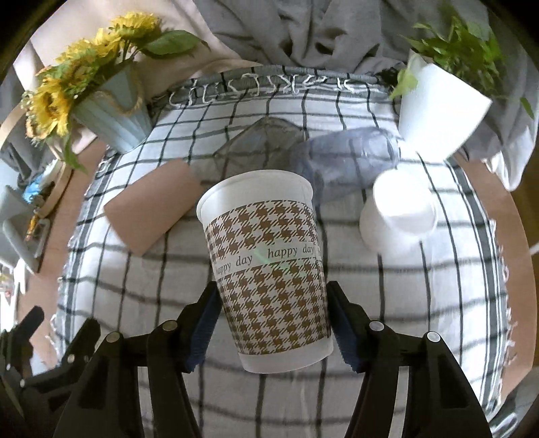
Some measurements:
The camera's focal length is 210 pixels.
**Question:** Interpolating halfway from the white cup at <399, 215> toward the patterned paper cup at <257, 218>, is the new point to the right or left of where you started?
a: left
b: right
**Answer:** a

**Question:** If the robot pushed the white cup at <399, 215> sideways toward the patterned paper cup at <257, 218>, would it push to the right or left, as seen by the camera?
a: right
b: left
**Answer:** b

